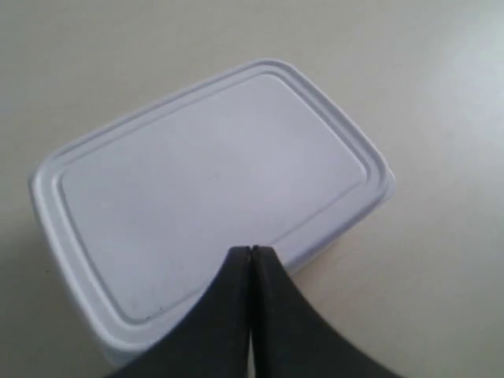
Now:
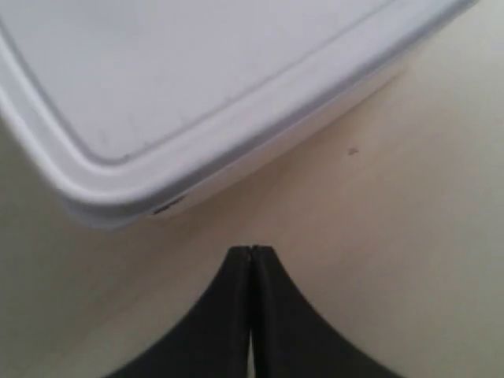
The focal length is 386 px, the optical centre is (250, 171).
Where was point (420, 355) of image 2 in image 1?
out of view
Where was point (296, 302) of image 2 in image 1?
on the gripper
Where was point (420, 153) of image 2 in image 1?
[354, 308]
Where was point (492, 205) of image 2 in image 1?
[406, 350]
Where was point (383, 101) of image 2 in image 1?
[326, 268]
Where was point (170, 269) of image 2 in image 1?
out of view
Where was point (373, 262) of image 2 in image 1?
out of view
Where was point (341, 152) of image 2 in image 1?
hidden
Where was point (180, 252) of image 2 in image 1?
out of view
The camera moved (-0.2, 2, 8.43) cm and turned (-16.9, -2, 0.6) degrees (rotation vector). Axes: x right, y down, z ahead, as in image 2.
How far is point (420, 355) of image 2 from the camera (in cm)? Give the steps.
In image 1: out of view, so can't triangulate
Estimated depth ≈ 15.9 cm
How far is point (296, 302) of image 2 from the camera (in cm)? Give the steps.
In image 1: it moves with the camera, so can't triangulate
Estimated depth ≈ 8.4 cm
